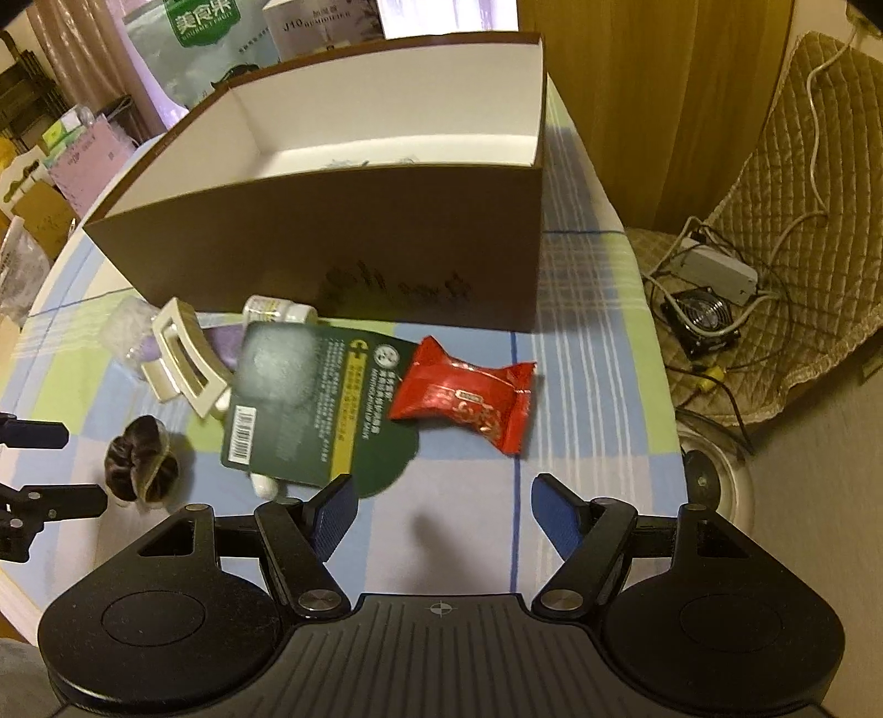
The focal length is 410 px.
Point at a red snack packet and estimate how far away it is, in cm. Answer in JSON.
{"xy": [489, 400], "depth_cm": 20.1}
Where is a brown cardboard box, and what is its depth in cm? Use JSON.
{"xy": [372, 180], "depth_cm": 16.3}
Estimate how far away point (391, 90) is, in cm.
32.6
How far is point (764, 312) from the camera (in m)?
0.53
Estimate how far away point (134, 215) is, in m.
0.20
